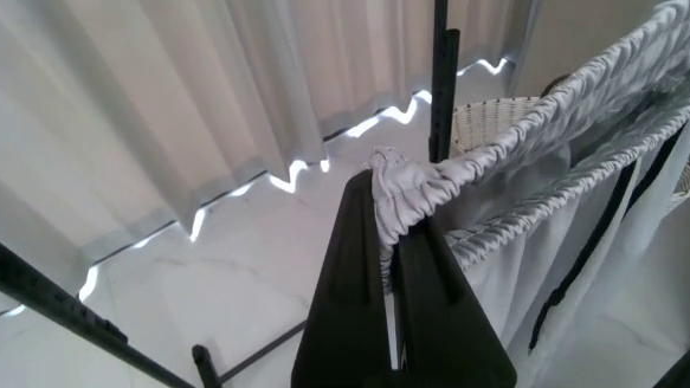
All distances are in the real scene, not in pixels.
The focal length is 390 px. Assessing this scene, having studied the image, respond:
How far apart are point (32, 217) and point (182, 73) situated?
63.2 cm

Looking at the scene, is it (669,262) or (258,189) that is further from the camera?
(258,189)

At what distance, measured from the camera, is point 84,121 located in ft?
3.532

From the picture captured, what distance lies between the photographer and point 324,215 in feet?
4.639

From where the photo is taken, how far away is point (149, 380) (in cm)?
109.2

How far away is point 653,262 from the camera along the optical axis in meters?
1.102

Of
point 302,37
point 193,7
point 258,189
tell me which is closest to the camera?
point 193,7

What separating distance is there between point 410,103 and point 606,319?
1.104m

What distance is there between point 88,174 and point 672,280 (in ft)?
5.685

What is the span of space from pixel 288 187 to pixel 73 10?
0.853 m

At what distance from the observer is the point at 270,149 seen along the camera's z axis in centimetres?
144.4

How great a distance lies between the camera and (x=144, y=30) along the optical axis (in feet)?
3.399

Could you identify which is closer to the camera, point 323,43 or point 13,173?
point 13,173

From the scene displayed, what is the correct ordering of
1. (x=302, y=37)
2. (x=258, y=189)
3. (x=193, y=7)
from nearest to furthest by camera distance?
(x=193, y=7)
(x=302, y=37)
(x=258, y=189)

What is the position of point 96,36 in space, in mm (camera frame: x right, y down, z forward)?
(-639, -407, 987)

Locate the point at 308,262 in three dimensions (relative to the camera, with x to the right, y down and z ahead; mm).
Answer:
(-121, 228, 1293)

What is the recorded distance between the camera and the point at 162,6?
40.50 inches

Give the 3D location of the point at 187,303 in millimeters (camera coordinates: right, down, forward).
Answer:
(-509, 355, 1247)

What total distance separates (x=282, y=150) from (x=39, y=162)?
29.17 inches

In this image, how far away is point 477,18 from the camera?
1732 mm

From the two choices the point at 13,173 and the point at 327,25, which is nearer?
the point at 13,173

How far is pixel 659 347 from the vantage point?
96.1 centimetres

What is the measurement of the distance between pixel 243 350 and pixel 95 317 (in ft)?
1.882
